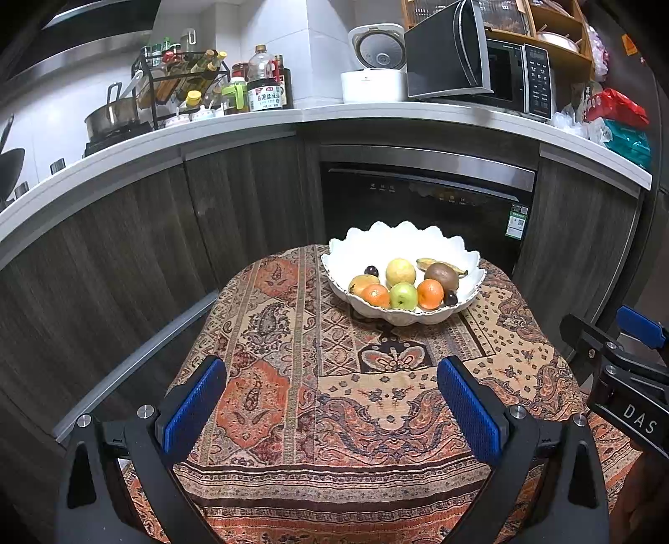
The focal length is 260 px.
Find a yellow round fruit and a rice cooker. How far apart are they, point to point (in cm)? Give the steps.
Yellow round fruit: at (400, 270), depth ≈ 41.5 cm
Rice cooker: at (386, 74), depth ≈ 62.7 cm
Difference across the image ≈ 67.9 cm
Depth difference = 62.7 - 41.5 = 21.2 cm
Straight-line distance = √(difference across the image² + depth difference²) = √(67.9² + 21.2²) = 71.1 cm
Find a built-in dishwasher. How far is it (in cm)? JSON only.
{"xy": [475, 199], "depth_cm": 52.0}
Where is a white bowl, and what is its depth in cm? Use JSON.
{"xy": [375, 246], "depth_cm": 52.4}
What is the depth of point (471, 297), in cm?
32.5
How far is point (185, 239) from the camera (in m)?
0.47
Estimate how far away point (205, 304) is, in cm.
56.1
